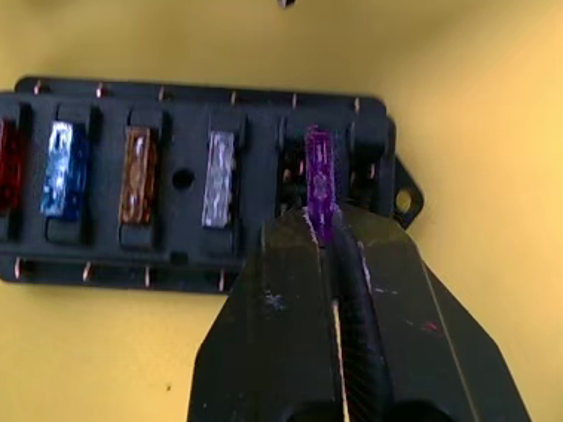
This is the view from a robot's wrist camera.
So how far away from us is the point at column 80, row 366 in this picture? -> The point at column 80, row 366 is at a depth of 149 mm.
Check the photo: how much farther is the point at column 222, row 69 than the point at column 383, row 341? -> The point at column 222, row 69 sits deeper in the scene than the point at column 383, row 341, by 90 mm.
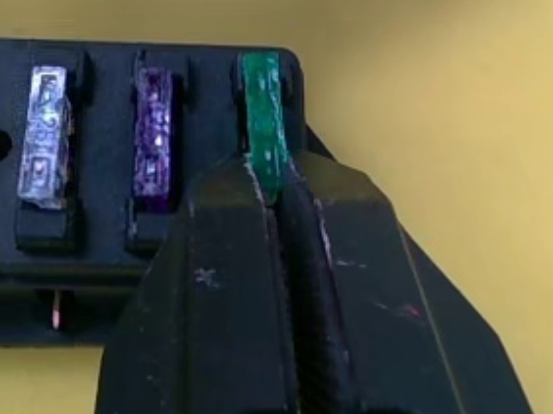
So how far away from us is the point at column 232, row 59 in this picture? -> The point at column 232, row 59 is at a depth of 117 mm.
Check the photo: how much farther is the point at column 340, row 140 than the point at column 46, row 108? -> The point at column 340, row 140 sits deeper in the scene than the point at column 46, row 108, by 33 mm.
